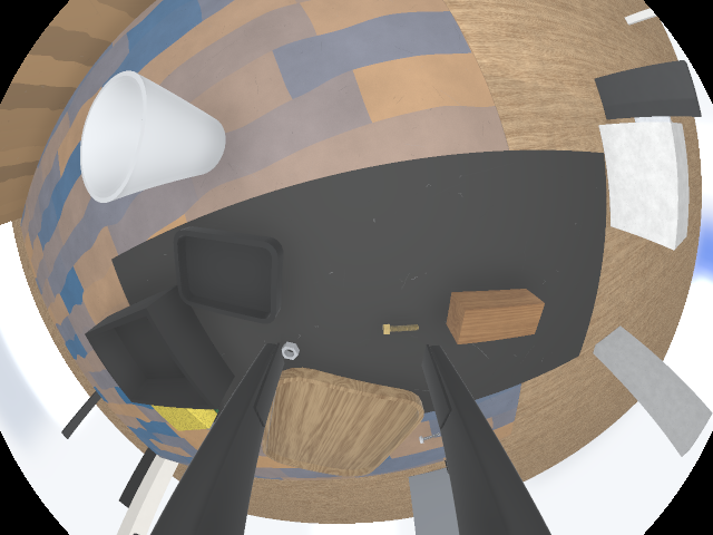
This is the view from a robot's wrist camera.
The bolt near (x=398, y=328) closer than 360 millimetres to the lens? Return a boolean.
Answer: true
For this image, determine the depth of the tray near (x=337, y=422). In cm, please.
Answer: The camera is 27.9 centimetres from the tray near (x=337, y=422).
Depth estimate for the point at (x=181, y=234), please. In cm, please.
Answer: I'd estimate 18.1 centimetres.
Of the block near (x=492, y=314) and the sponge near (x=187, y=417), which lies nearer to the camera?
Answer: The block is closer.
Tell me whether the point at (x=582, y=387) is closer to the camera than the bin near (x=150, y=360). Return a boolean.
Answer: false
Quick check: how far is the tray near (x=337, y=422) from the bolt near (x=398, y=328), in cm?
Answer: That's roughly 17.3 centimetres.
